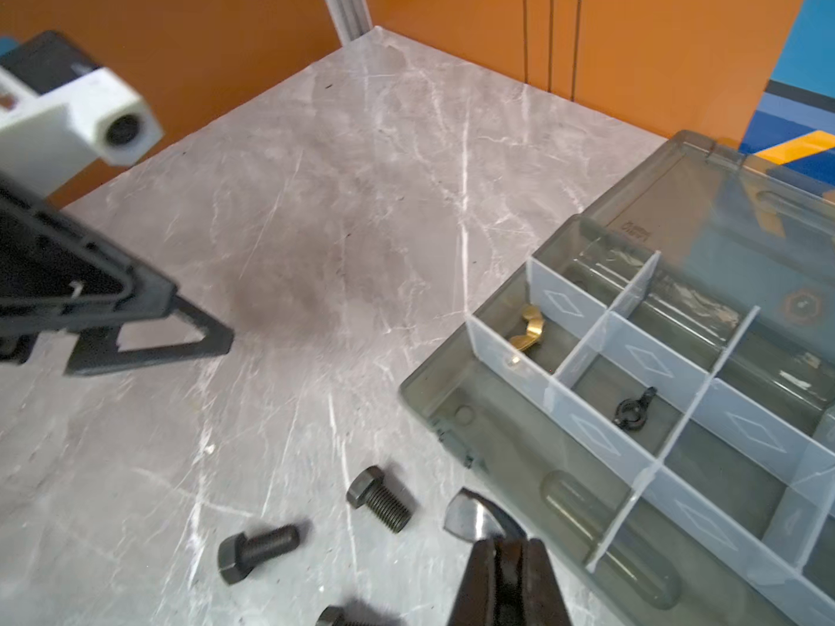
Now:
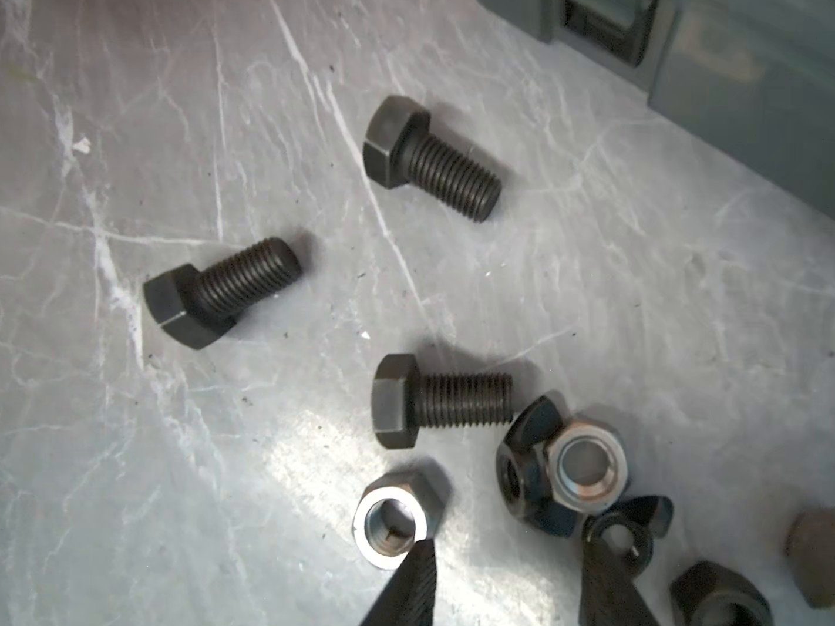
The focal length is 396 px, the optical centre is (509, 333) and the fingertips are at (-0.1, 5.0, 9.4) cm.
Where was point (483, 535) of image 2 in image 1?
out of view
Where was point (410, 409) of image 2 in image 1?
out of view
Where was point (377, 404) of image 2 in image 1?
out of view
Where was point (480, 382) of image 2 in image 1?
out of view
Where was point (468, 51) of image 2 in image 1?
[413, 438]
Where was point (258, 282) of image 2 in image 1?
[275, 549]
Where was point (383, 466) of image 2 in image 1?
out of view
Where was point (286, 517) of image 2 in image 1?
out of view
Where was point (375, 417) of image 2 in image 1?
out of view
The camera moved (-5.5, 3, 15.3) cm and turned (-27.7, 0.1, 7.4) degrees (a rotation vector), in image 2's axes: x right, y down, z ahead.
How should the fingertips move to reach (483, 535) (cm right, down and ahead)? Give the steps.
Same point in image 1: out of view, so can't triangulate
Estimated depth ≈ 12.9 cm
Right of the camera ≈ -0.8 cm
Down from the camera ≈ 6.2 cm
Offset = (right, down, depth) − fingertips = (-0.8, 6.2, 12.9) − (-0.1, 5.0, 9.4) = (-0.7, 1.2, 3.5) cm
Is that point where the fingertips would close? no
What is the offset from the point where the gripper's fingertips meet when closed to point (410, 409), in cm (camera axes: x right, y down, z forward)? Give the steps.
Same point in image 1: out of view, so can't triangulate
Estimated depth ≈ 11.3 cm
Right of the camera ≈ -2.8 cm
Down from the camera ≈ 2.0 cm
Offset = (right, down, depth) − fingertips = (-2.8, 2.0, 11.3) − (-0.1, 5.0, 9.4) = (-2.7, -3.0, 1.9) cm
Is that point where the fingertips would close? no
